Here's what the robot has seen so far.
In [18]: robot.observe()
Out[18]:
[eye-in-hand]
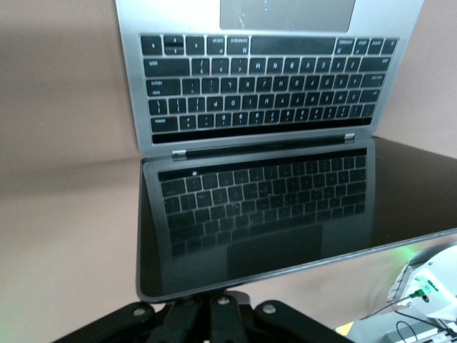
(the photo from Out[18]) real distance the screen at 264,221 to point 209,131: 6.1 inches
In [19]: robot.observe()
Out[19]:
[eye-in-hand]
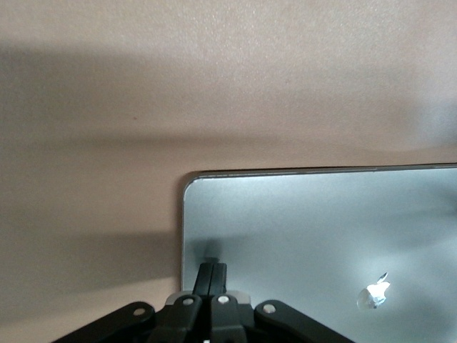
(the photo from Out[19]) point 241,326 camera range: 3.7 inches
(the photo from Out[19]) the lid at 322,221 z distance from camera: 7.3 inches
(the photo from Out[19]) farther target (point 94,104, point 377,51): point 377,51
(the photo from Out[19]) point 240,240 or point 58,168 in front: point 58,168
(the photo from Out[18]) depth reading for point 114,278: 15.3 inches
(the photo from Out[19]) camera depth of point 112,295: 6.5 inches
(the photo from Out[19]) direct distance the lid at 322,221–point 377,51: 4.3 inches
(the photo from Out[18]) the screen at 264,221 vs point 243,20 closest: the screen at 264,221
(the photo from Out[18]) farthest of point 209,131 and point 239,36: point 209,131
